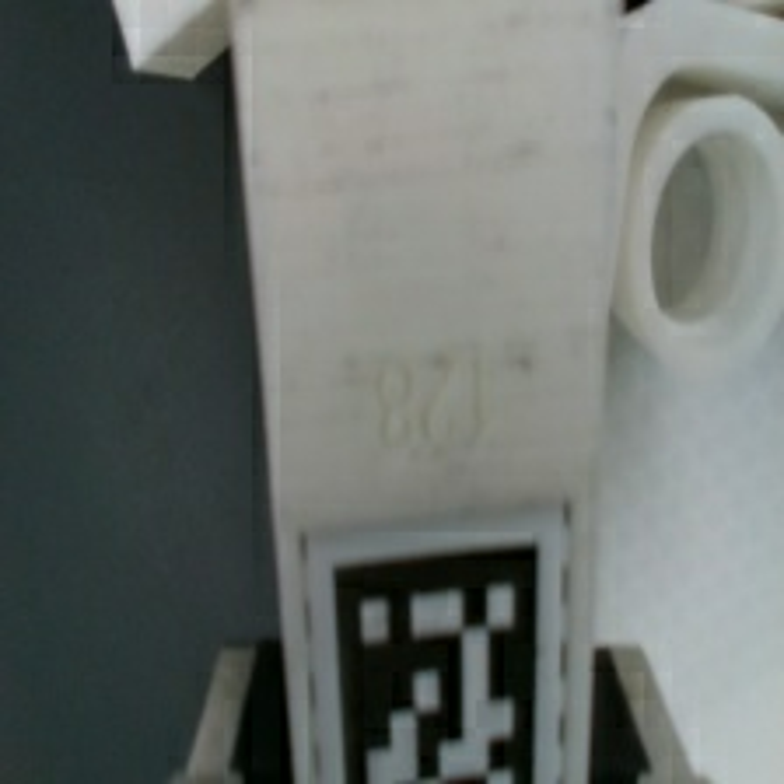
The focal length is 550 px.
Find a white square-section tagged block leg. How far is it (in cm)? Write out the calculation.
Pixel: (435, 652)
Opposite edges: (309, 645), (561, 645)
Size in pixels = 561 - 309 = 252 px
Physical size ≈ 3.3 cm
Depth = focal length × physical size / size in pixels = 550 × 3.3 / 252 = 7.2 cm
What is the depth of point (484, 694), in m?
0.075
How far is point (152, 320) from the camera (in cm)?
14.9
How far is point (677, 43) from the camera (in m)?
0.109
